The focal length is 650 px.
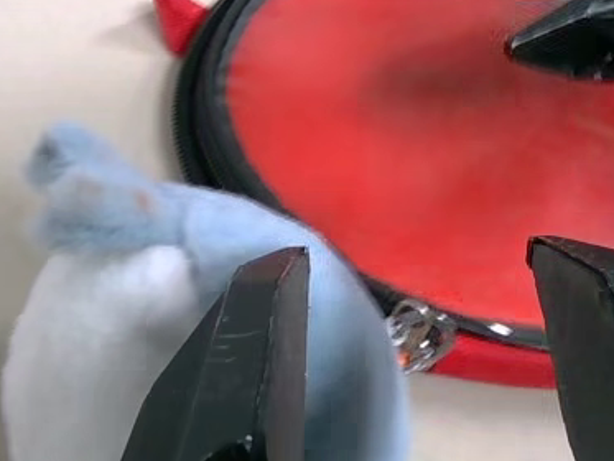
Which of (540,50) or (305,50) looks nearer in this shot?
(540,50)

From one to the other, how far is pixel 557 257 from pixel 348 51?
0.446 ft

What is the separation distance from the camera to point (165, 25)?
218 millimetres

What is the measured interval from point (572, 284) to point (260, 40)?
150 mm

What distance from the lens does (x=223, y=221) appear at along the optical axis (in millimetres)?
110

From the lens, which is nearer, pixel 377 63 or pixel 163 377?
pixel 163 377

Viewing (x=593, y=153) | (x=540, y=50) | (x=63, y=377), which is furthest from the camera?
(x=593, y=153)

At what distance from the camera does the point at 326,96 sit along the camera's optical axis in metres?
0.205

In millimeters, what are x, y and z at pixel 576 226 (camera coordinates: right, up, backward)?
(84, 1, -195)

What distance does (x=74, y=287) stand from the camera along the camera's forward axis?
10.1cm

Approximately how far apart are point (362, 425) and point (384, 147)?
108 millimetres

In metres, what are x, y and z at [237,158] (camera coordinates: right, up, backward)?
(-0.019, 0.021, -0.186)

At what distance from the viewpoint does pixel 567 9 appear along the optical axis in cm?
14.0

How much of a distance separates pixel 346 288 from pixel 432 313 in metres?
0.045

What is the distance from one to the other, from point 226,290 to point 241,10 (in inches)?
6.06

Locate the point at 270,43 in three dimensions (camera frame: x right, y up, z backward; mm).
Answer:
(-12, 62, -212)

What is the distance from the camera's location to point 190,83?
203 millimetres

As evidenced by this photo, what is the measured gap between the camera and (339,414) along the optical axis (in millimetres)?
107

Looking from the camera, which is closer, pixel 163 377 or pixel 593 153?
pixel 163 377

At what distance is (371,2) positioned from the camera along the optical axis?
0.748 ft

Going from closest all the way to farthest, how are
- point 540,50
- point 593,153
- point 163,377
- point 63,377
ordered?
point 163,377 < point 63,377 < point 540,50 < point 593,153

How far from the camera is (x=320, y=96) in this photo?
20.4 cm

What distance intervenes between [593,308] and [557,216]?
0.124 m
